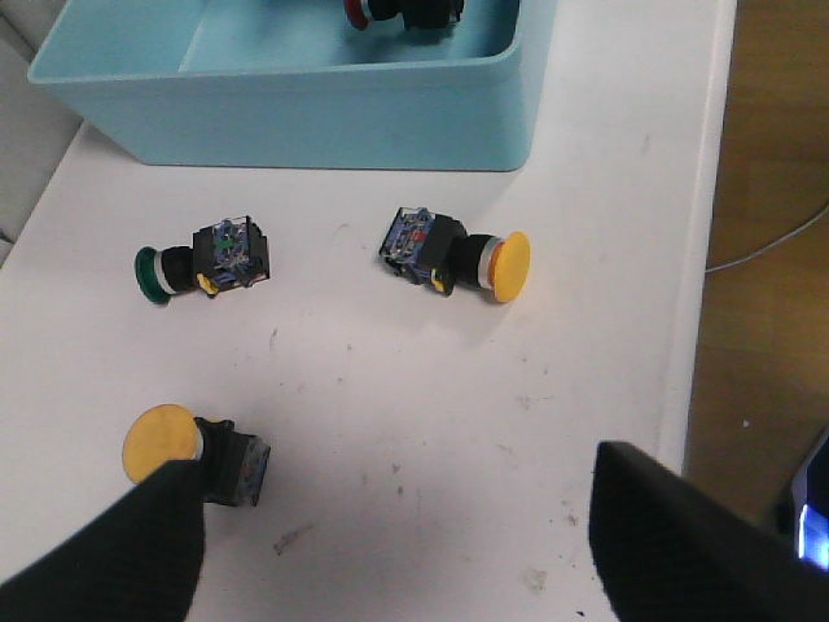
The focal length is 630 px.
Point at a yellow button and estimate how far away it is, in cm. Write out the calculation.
Pixel: (162, 434)
Opposite edges: (122, 455), (195, 423)
Size in the image = √((195 − 122)² + (455 − 423)²) = 80 px
Physical size ≈ 3.7 cm
Depth = focal length × physical size / size in the image = 630 × 3.7 / 80 = 29.1 cm
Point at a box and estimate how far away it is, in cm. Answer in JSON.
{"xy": [205, 83], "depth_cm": 35.7}
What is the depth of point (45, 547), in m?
0.375
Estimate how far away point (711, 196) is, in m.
0.353
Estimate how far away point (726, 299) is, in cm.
122.7
